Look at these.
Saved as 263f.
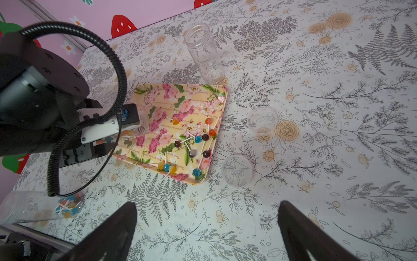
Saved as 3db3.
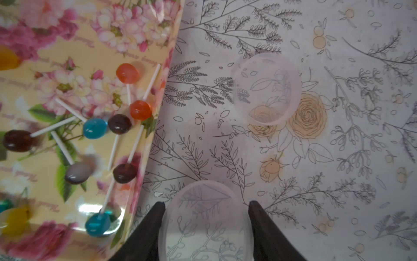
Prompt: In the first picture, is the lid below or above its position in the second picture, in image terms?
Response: below

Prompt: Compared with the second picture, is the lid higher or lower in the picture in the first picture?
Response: lower

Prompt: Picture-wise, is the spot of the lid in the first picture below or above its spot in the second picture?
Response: below

